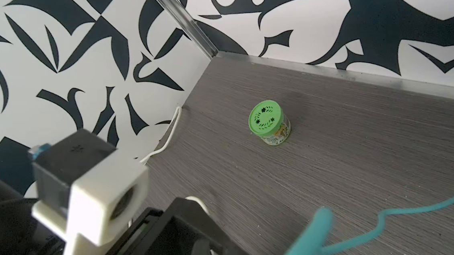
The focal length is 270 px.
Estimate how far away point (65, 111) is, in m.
0.643
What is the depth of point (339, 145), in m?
0.452
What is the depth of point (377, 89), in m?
0.466
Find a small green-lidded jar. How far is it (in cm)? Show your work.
Location: (269, 124)
Edges: (254, 107), (286, 139)
Size in pixels = sqrt((286 - 254)^2 + (139 - 107)^2) = 45 px
True size: about 8.1 cm
Distance from the camera = focal length * true size / size in pixels = 270 * 8.1 / 45 = 48.6 cm
